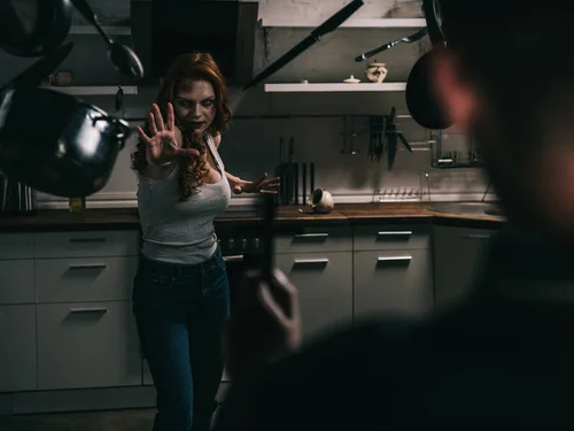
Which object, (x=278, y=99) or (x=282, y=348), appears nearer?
(x=282, y=348)

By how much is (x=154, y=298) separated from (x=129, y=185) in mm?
2178

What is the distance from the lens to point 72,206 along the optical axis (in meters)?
4.11

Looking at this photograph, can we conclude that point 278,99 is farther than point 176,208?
Yes

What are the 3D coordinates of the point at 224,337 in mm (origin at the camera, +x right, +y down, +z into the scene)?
(-50, 97, 647)

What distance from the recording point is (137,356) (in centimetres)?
377

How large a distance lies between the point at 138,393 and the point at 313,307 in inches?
36.5

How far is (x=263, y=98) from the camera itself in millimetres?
4399

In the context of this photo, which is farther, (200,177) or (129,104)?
(129,104)

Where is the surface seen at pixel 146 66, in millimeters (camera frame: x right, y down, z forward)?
(-670, -711, 3864)

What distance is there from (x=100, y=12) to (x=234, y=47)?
2.39 feet

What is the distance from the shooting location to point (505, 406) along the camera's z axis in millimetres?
339

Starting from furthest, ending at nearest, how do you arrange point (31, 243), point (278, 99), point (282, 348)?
point (278, 99) > point (31, 243) > point (282, 348)

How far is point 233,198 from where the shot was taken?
163 inches

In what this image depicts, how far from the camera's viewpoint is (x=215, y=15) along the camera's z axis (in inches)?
153

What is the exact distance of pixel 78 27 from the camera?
12.7 feet

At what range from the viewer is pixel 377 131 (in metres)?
4.40

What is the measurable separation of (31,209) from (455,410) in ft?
12.6

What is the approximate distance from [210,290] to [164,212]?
262 millimetres

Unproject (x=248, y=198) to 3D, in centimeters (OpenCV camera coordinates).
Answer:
(-19, -9, 410)

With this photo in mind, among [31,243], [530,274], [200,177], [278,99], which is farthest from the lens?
[278,99]

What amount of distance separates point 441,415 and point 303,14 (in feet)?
13.8

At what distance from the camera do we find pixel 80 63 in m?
4.20
